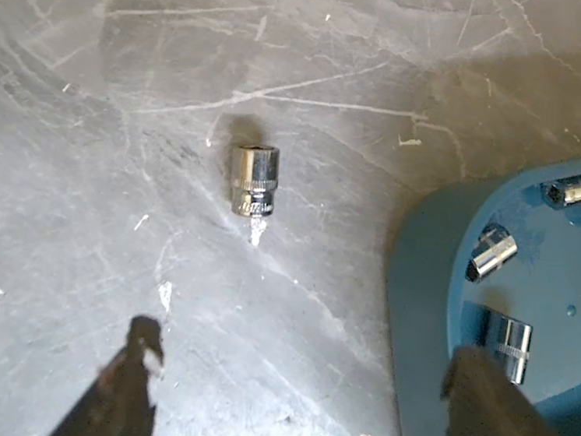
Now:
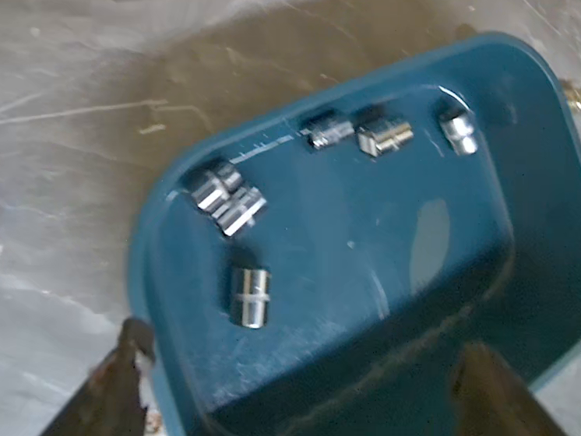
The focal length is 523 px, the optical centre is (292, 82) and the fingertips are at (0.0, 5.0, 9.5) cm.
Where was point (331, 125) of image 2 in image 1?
[580, 185]
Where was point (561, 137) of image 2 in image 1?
out of view
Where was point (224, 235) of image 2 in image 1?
[477, 273]
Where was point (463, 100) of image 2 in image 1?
out of view
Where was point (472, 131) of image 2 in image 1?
out of view
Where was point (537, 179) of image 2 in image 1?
out of view
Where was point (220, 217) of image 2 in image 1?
[478, 255]
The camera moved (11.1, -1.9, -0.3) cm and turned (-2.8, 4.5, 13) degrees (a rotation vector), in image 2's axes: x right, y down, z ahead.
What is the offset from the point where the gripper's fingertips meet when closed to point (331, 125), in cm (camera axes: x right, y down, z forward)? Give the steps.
In image 1: (580, 185)
Lens distortion: small
With the camera's turn undone = (580, 185) rotated by (2.8, -4.5, -13) degrees = (540, 96)
Disparity in x = 540 - 331 = 209 px
Pixels from centre = 540 - 292 = 248 px
Depth = (focal length * move right - pixels from centre * move ahead) / disparity = (523 * 11.1 - 248 * (-0.3)) / 209 = (5805.3 - (-74.4)) / 209 = 5879.7 / 209 = 28.1 cm
Right of the camera = (x - centre x) * depth / focal length = (331 - 292) * 28.1 / 523 = 2.1 cm
Down from the camera = (y - centre y) * depth / focal length = (125 - 82) * 28.1 / 523 = 2.3 cm
Offset = (right, down, depth) - fingertips = (2.1, 2.3, 28.1) - (0.0, 5.0, 9.5) = (2.1, -2.7, 18.6) cm
Between the fingers? no
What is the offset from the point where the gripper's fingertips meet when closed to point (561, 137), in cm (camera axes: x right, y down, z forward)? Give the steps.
In image 1: out of view, so can't triangulate
Depth ≈ 29.3 cm
Right of the camera ≈ 15.1 cm
Down from the camera ≈ 2.9 cm
Offset = (right, down, depth) - fingertips = (15.1, 2.9, 29.3) - (0.0, 5.0, 9.5) = (15.1, -2.1, 19.8) cm
Between the fingers? no
